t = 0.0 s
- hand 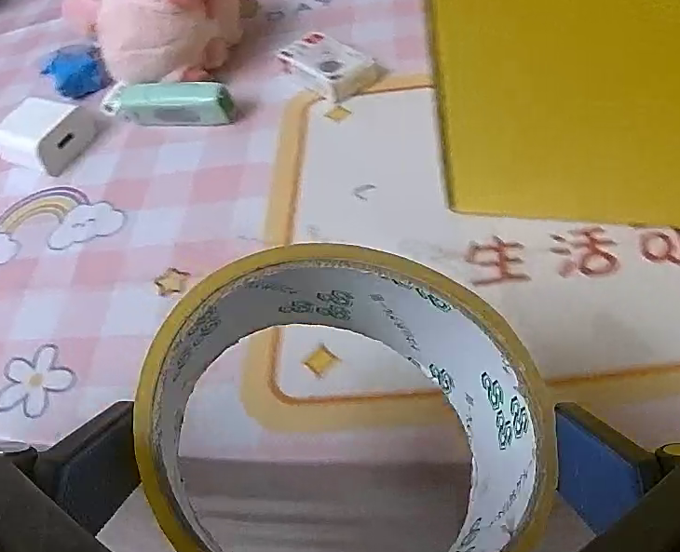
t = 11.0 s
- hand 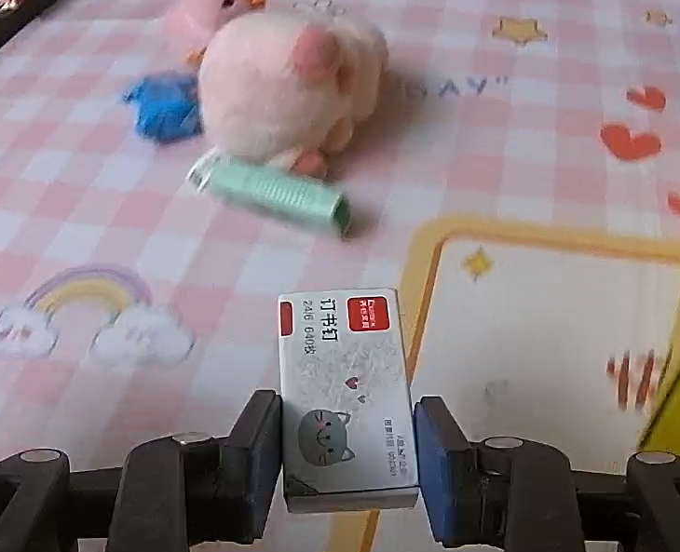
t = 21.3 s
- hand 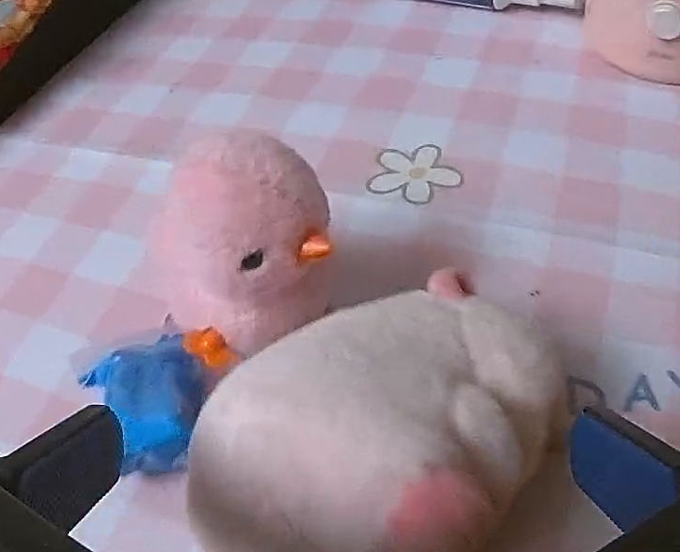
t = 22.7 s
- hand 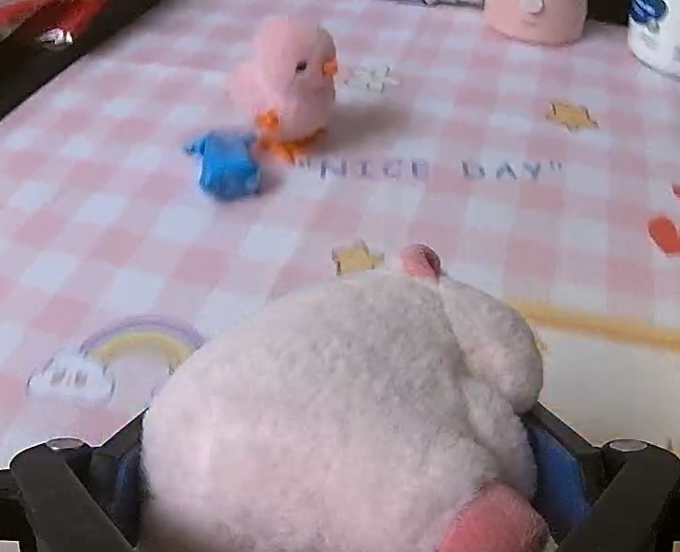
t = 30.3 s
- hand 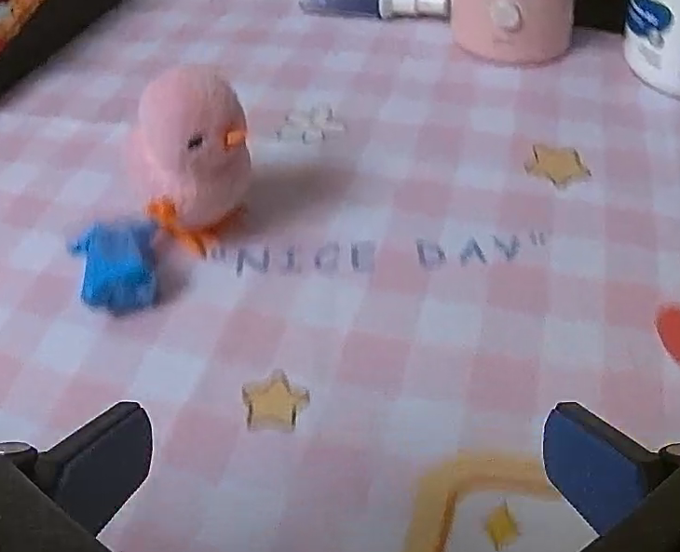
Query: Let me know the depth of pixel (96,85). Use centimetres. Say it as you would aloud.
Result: forty-six centimetres
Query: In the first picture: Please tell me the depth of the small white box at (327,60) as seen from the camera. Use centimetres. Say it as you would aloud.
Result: thirty-eight centimetres
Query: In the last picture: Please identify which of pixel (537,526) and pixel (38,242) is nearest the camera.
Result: pixel (537,526)
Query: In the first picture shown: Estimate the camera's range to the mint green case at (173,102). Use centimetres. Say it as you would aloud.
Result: thirty-eight centimetres
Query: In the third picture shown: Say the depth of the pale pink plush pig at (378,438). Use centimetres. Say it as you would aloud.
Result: thirteen centimetres
